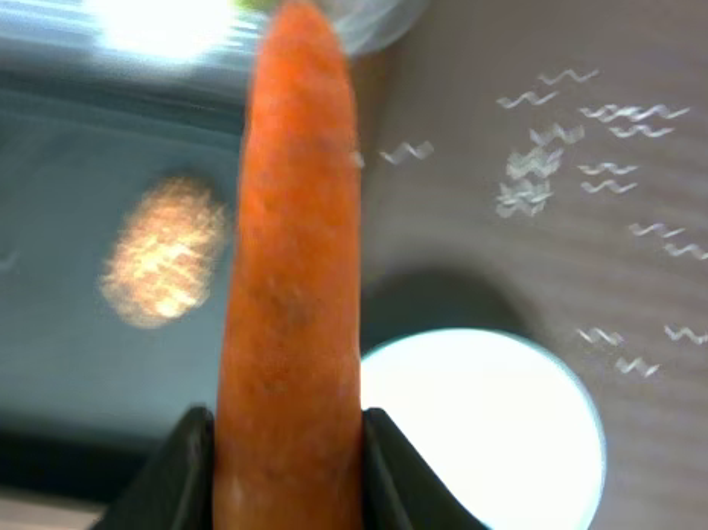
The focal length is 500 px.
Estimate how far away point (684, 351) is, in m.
0.256
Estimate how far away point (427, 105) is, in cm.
24.4
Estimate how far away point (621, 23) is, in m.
0.246
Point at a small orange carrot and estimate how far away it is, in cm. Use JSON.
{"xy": [290, 410], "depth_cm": 7.7}
